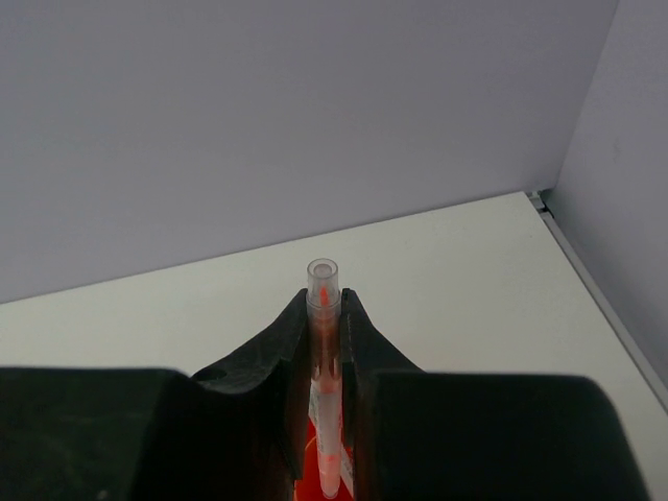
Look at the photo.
Estimate the camera's range to point <277, 238>. (Unit: centimetres) No need to be exact.
Answer:
49
Is it point <648, 451> or point <541, 65> that's farther from the camera?
Answer:
point <541, 65>
Distance of point <183, 301> from the lens in centimetres? No need to be exact.
Answer:
47
From the camera's point of view, is point <396, 47> more than 80 centimetres away? (Y/N)
Answer:
N
Let me know the depth of point <474, 50>. (Unit: centimetres) No need to be exact.
Answer:
35
